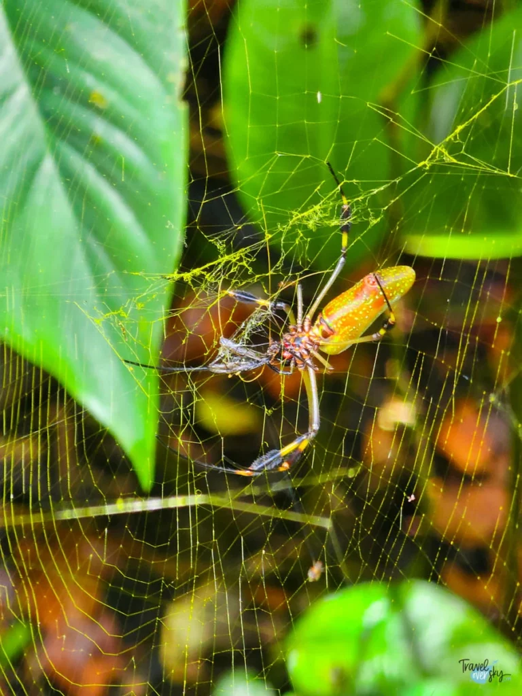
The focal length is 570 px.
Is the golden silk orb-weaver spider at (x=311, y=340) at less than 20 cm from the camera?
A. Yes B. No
A
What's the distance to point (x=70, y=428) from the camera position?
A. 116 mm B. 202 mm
A
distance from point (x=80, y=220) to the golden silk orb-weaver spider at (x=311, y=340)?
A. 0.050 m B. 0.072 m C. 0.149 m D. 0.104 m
A
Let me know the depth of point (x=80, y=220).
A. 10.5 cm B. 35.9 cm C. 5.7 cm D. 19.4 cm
A
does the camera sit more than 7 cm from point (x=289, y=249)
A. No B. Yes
B
